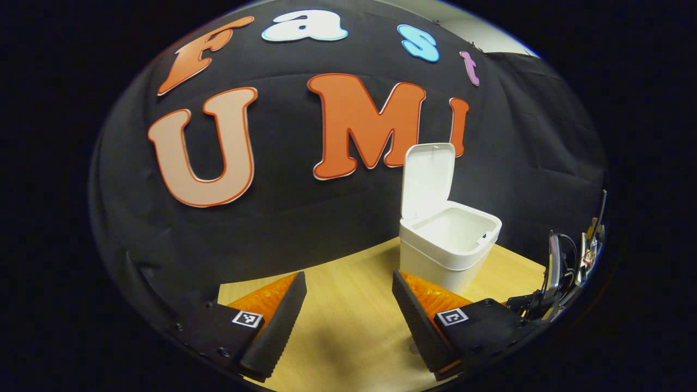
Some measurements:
Judging by eye, the surface at (445, 165) is 39.1 centimetres from the camera.
Between the surface at (287, 156) and the surface at (433, 95), the one that lies farther from the camera is the surface at (433, 95).
Comparing how far the surface at (332, 149) and the surface at (244, 87) are from the camera, the nearer is the surface at (244, 87).
In camera coordinates, the surface at (287, 78) has a depth of 28.6 centimetres.
In the real scene, the surface at (244, 87) and the surface at (332, 149) are separated by 28.6 centimetres, point to point.
The depth of the surface at (324, 141) is 39.8 centimetres.
The actual distance between the surface at (287, 156) and the surface at (445, 165) is close to 39.3 centimetres.
